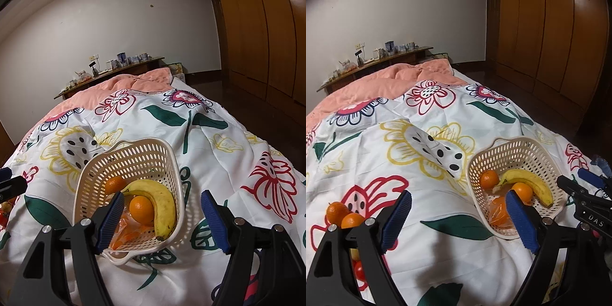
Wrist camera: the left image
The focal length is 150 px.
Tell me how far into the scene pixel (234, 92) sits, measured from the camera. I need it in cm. I'd estimate 183.3 cm.
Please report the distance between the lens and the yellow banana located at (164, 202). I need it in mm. Maybe 185 mm.
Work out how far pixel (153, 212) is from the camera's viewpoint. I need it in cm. Depth: 19.3 cm.
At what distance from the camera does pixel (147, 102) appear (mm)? The camera is 437 mm from pixel (147, 102).
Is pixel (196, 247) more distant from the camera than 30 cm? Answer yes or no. no
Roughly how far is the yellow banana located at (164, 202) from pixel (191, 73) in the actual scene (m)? They're about 3.185 m apart.
